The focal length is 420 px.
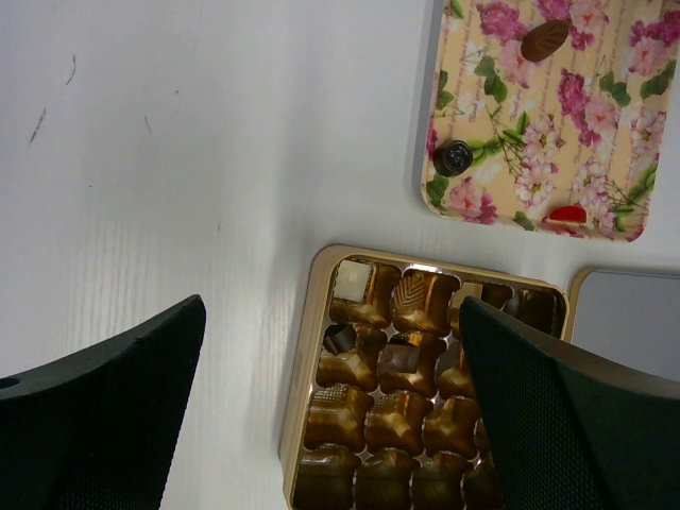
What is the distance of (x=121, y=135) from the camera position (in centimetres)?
27.0

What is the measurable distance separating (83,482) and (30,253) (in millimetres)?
244

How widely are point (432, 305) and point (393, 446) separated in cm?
10.3

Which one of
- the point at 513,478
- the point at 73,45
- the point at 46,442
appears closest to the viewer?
the point at 46,442

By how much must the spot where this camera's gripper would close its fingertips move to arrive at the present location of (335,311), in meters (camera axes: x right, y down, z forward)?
(-0.001, 0.020, 0.140)

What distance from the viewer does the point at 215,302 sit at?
29.5 centimetres

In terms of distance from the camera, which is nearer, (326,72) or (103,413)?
(103,413)

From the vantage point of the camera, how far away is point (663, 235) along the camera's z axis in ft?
1.244

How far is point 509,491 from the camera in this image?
0.356 ft

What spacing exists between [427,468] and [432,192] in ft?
0.670

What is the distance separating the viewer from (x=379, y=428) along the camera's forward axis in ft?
1.014

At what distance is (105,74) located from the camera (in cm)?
26.4

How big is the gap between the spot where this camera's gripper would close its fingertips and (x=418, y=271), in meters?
0.145

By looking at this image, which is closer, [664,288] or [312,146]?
[312,146]

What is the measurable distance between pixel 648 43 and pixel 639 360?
0.928 ft

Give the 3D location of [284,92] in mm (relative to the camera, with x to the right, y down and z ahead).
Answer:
(-40, -115, 290)

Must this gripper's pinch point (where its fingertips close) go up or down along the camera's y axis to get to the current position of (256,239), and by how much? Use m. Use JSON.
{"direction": "up", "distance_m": 0.031}

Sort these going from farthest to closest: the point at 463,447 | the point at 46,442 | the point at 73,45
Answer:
the point at 463,447 → the point at 73,45 → the point at 46,442

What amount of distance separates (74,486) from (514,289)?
281mm

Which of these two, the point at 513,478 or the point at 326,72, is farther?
the point at 326,72

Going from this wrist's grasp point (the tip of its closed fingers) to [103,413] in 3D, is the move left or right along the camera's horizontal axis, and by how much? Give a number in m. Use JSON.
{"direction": "left", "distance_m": 0.045}

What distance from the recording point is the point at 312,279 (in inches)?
11.49

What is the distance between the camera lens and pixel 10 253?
0.860 ft

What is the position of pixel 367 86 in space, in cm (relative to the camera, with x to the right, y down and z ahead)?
(1.9, -12.4, 30.3)

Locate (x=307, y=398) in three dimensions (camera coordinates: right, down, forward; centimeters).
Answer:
(-2.1, 8.7, 25.6)

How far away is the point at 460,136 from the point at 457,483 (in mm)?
262

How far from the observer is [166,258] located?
0.284m
